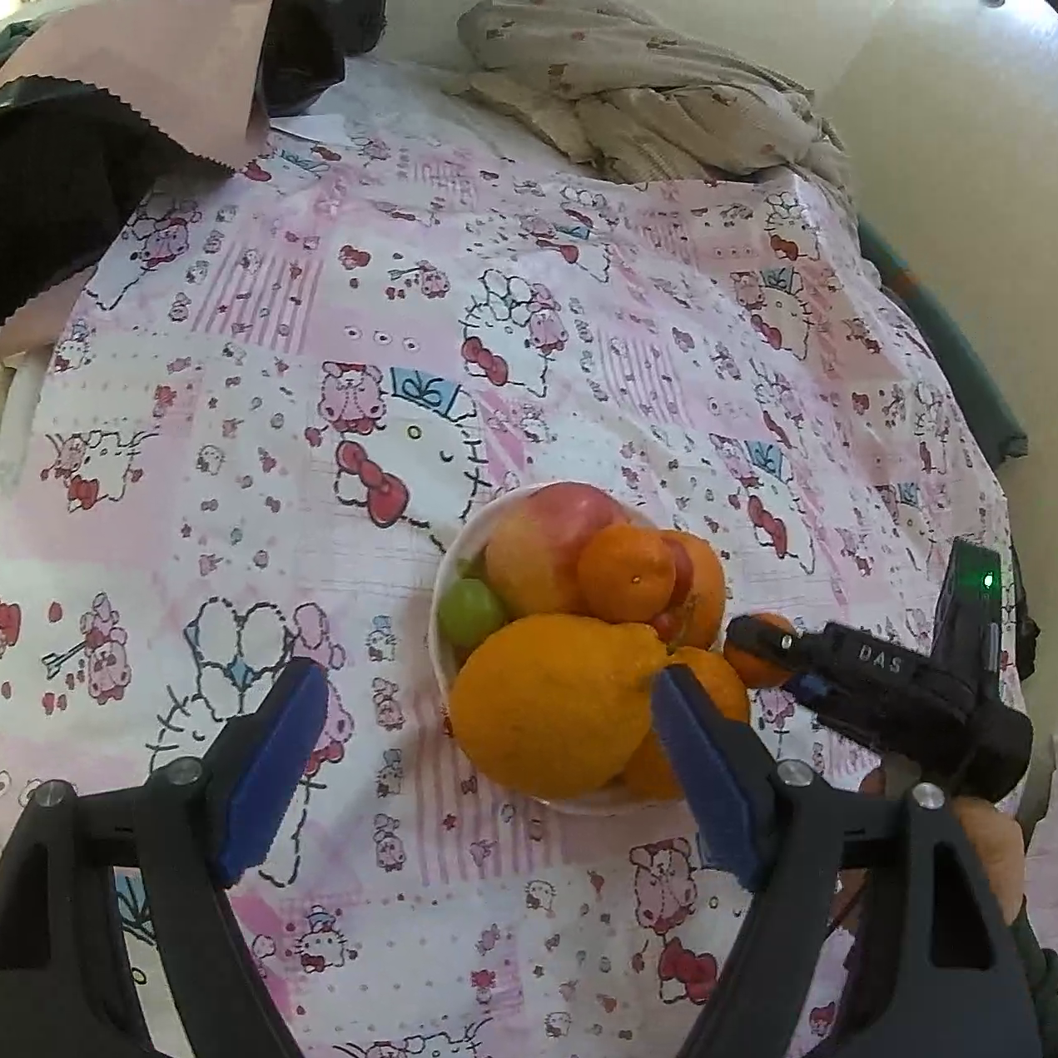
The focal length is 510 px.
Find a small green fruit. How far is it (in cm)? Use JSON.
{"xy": [473, 607], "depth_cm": 24.4}
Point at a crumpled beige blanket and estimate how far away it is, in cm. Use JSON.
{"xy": [651, 109], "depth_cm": 60.2}
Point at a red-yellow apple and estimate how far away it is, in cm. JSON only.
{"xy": [538, 542], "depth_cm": 24.5}
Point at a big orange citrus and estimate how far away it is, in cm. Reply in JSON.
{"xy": [552, 708], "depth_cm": 18.5}
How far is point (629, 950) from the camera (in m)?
0.216
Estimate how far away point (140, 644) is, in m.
0.204
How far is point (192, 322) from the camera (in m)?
0.286
